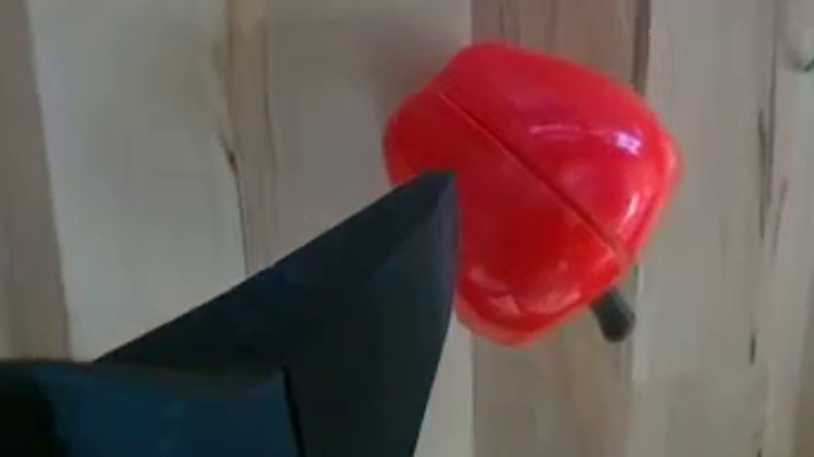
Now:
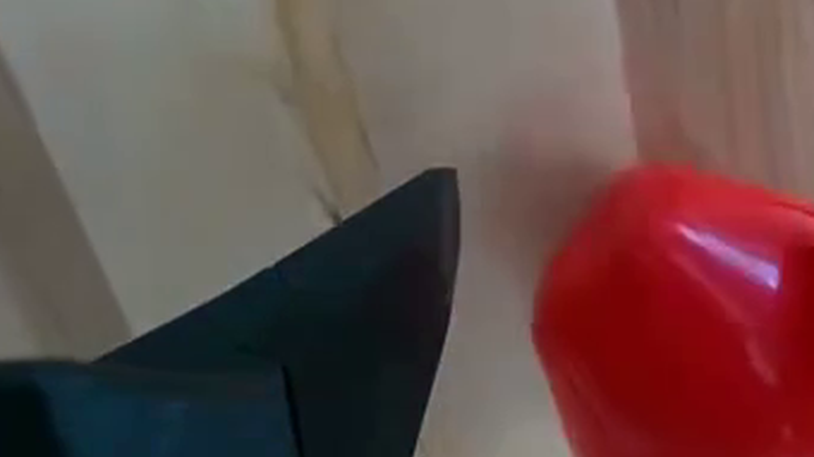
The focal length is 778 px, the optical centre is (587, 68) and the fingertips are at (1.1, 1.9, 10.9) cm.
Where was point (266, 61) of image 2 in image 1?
[210, 37]
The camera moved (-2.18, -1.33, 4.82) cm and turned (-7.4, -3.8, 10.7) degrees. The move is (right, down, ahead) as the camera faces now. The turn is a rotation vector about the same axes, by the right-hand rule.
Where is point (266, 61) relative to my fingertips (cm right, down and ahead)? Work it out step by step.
Same point in image 1: (210, 37)
Lens distortion: small
Corrected for the turn = (210, 37) rotated by (7.4, 3.8, -10.7) degrees = (261, 3)
Shift in y = 3 - 61 = -58 px
Pixels from centre = 3 - 68 = -65 px
Depth = (focal length × move down - pixels from centre × move ahead) / shift = (778 × (-1.33) - (-65) × 4.82) / (-58) = (-1034.74 - (-313.3)) / (-58) = -721.44 / (-58) = 12.4 cm
Right of the camera = (x - centre x) × depth / focal length = (266 - 587) × 12.4 / 778 = -5.1 cm
Down from the camera = (y - centre y) × depth / focal length = (61 - 68) × 12.4 / 778 = -0.1 cm
From the fingertips = (right, down, depth) - fingertips = (-5.1, -0.1, 12.4) - (1.1, 1.9, 10.9) = (-6.2, -2.0, 1.5) cm
Is that point where the fingertips would close? no
